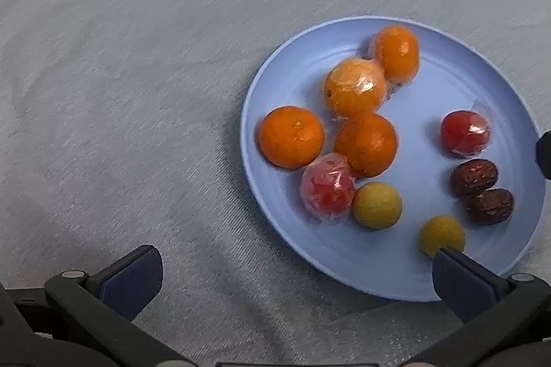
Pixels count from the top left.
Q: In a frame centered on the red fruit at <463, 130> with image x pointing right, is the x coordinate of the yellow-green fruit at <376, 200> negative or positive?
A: negative
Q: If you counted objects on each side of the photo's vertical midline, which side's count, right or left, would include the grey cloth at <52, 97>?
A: left
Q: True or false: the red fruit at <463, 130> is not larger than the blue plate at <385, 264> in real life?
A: true
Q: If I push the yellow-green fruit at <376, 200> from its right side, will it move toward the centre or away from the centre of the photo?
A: toward the centre
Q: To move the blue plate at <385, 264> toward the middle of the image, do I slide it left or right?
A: left
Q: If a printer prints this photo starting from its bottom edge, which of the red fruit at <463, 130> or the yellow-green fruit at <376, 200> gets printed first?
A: the yellow-green fruit
